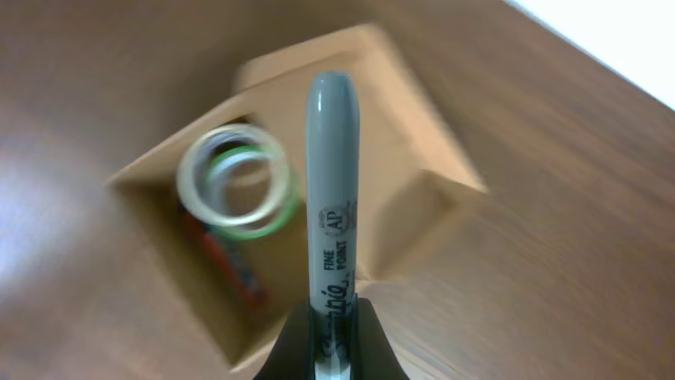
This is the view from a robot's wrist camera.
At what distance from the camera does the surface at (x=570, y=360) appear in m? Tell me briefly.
Somewhere near 0.385 metres.
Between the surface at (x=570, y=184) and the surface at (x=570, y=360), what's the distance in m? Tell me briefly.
Around 0.201 metres.
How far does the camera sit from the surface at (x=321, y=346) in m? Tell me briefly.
The camera is 0.085 metres from the surface at (x=321, y=346).
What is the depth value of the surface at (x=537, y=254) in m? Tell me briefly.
About 0.392 metres from the camera.
